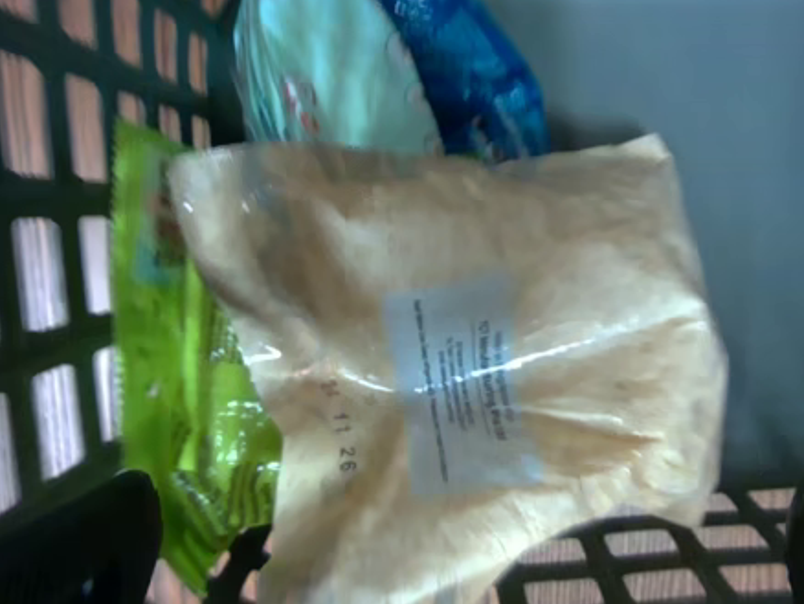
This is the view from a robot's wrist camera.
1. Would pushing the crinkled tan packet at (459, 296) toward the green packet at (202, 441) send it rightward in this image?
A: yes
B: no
B
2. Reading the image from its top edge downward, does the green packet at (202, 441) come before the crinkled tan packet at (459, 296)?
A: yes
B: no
B
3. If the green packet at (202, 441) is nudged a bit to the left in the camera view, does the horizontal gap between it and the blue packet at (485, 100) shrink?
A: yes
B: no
B
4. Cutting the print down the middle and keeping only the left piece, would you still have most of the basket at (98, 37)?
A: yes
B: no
A
